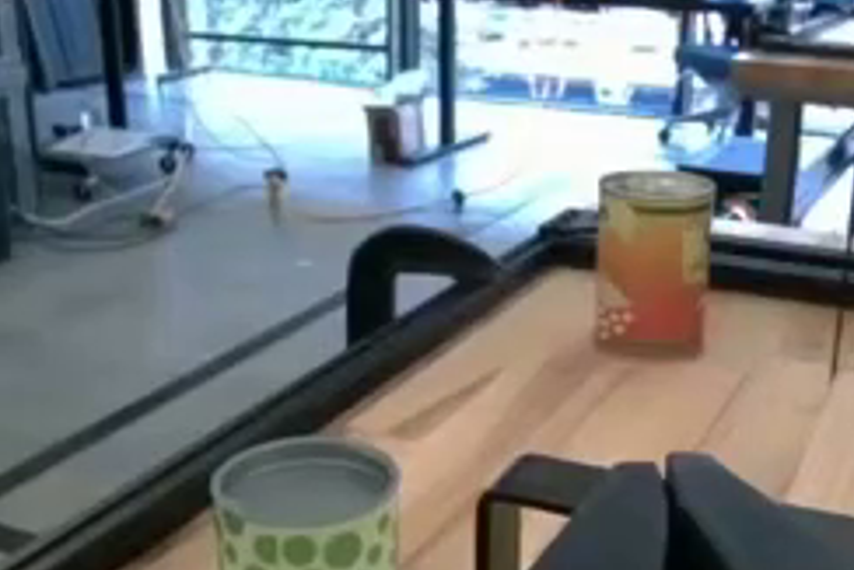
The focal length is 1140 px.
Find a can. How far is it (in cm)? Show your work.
Location: (656, 204)
Edge pixels: (649, 347), (657, 172)
Span in pixels = sqrt((657 - 649)^2 + (347 - 172)^2) = 175 px
Real span: about 10.2 cm
Distance from the camera = focal length * real span / span in pixels = 1140 * 10.2 / 175 = 66.4 cm
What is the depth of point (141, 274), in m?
3.18
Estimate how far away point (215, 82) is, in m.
5.07
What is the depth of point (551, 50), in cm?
461.7
